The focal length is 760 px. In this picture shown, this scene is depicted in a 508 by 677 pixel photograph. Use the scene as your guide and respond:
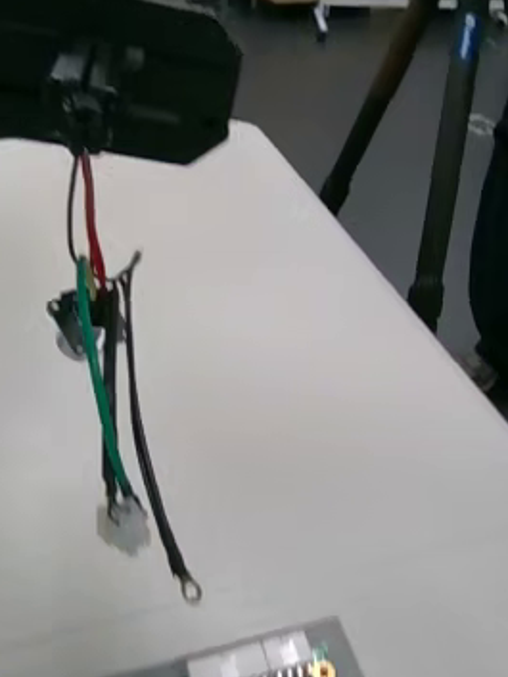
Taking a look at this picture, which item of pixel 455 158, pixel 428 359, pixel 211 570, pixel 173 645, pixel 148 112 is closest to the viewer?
pixel 148 112

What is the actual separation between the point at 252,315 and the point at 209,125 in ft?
1.524

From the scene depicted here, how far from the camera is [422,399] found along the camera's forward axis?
2.207 ft

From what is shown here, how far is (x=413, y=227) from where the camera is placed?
2508 mm

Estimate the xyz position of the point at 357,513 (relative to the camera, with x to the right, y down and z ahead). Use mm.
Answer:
(76, 128, 563)

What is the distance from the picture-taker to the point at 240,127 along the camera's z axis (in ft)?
4.010

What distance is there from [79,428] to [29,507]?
0.088 meters

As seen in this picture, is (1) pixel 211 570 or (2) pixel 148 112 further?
(1) pixel 211 570

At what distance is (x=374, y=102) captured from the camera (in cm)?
119.8

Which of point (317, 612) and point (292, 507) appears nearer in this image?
point (317, 612)

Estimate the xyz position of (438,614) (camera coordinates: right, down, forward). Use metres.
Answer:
(0.119, 0.179, 0.496)

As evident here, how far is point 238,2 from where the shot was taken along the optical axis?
4.918 metres

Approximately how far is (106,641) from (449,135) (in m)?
0.795

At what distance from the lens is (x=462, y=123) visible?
101.0 centimetres

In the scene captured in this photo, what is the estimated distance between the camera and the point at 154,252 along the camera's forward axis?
0.877 meters

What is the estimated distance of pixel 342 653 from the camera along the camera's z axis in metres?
0.312

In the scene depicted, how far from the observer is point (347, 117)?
10.880 feet

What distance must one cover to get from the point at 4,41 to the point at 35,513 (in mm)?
366

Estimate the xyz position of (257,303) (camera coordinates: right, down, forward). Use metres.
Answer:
(0.004, -0.037, 0.792)

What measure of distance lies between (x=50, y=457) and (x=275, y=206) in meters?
0.506

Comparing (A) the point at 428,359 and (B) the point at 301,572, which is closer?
(B) the point at 301,572

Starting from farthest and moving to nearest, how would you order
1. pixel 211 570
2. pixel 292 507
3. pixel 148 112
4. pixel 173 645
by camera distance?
pixel 292 507 → pixel 211 570 → pixel 173 645 → pixel 148 112

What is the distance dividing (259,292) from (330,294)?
0.076 metres
